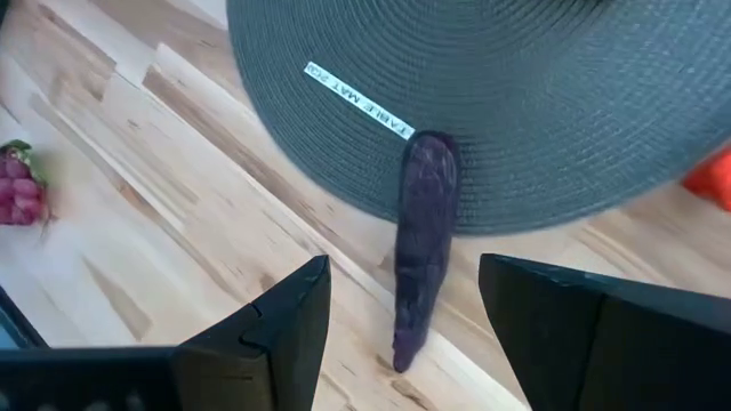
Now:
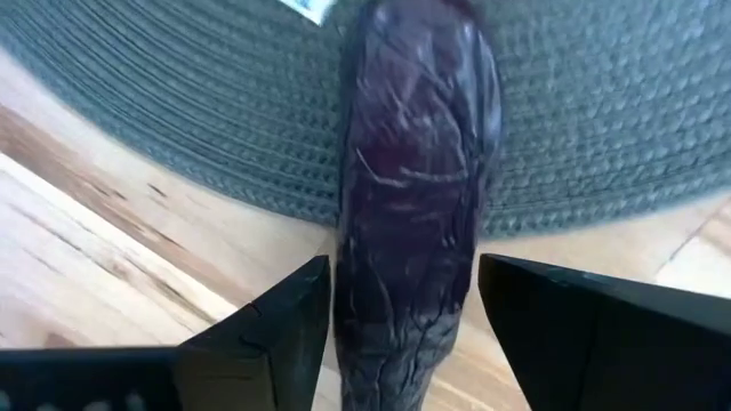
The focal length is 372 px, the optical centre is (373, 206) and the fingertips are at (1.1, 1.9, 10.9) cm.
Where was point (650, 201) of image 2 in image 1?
[551, 221]
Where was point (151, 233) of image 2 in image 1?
[323, 227]
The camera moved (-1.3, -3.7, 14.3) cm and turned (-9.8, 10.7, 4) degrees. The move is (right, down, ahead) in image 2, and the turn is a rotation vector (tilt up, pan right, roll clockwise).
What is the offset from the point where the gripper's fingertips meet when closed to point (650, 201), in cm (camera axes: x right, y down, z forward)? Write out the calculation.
In image 1: (551, 221)
Lens distortion: small
With the camera's turn undone = (551, 221) rotated by (9.8, -10.7, -4) degrees = (471, 149)
Shift in x = 471 − 650 = -179 px
Pixels from centre = 471 − 373 = 98 px
Depth = (focal length × move right − pixels from centre × move ahead) / shift = (372 × (-1.3) − 98 × 14.3) / (-179) = (-483.6 − 1401.4) / (-179) = -1885 / (-179) = 10.5 cm
Right of the camera = (x − centre x) × depth / focal length = (650 − 373) × 10.5 / 372 = 7.8 cm
Down from the camera = (y − centre y) × depth / focal length = (201 − 206) × 10.5 / 372 = -0.1 cm
Offset = (right, down, depth) − fingertips = (7.8, -0.1, 10.5) − (1.1, 1.9, 10.9) = (6.7, -2.0, -0.4) cm
Between the fingers? no
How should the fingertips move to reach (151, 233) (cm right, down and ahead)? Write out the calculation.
In image 1: (323, 227)
Lens distortion: small
With the camera's turn undone = (323, 227) rotated by (9.8, -10.7, -4) degrees = (248, 169)
Shift in x = 248 − 151 = 97 px
Pixels from centre = 248 − 373 = -125 px
Depth = (focal length × move right − pixels from centre × move ahead) / shift = (372 × (-1.3) − (-125) × 14.3) / 97 = (-483.6 − (-1787.5)) / 97 = 1303.9 / 97 = 13.4 cm
Right of the camera = (x − centre x) × depth / focal length = (151 − 373) × 13.4 / 372 = -8.0 cm
Down from the camera = (y − centre y) × depth / focal length = (233 − 206) × 13.4 / 372 = 1.0 cm
Offset = (right, down, depth) − fingertips = (-8.0, 1.0, 13.4) − (1.1, 1.9, 10.9) = (-9.1, -0.9, 2.5) cm
Between the fingers? no
